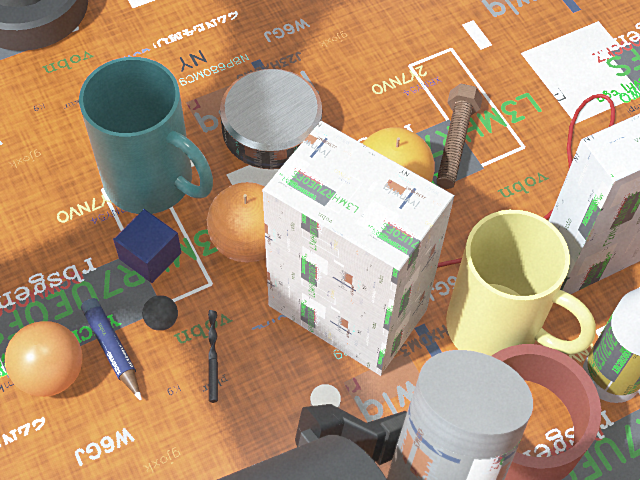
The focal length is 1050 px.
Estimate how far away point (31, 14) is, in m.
0.92
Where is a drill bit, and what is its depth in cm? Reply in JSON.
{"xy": [212, 359], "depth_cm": 78.8}
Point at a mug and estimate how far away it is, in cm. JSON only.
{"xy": [148, 154], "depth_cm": 78.8}
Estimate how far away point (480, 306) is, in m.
0.73
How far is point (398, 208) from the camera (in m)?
0.67
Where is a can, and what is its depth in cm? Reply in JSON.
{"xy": [268, 116], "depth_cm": 86.7}
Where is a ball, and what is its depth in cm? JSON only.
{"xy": [43, 358], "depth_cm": 73.8}
